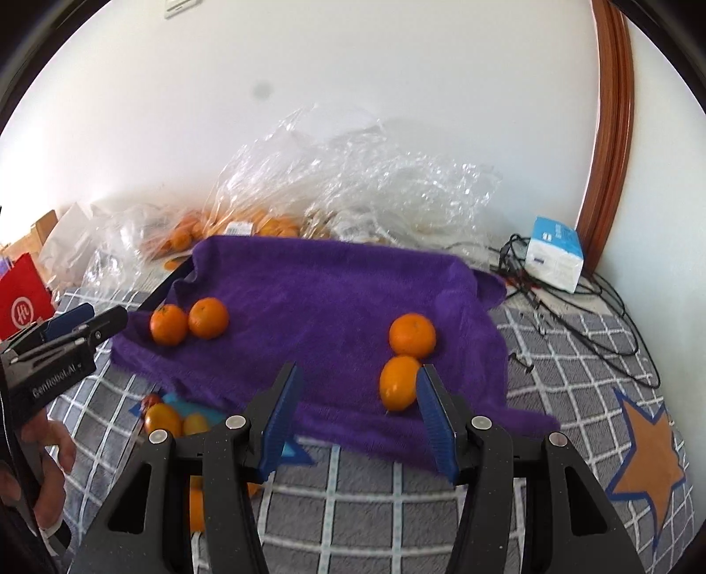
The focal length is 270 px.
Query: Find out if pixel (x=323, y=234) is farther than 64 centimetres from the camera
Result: No
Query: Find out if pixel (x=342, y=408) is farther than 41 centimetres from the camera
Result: No
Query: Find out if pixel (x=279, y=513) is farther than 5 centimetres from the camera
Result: Yes
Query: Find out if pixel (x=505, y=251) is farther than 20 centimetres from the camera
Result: Yes
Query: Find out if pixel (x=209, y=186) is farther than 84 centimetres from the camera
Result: No
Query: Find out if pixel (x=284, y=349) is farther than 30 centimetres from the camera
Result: No
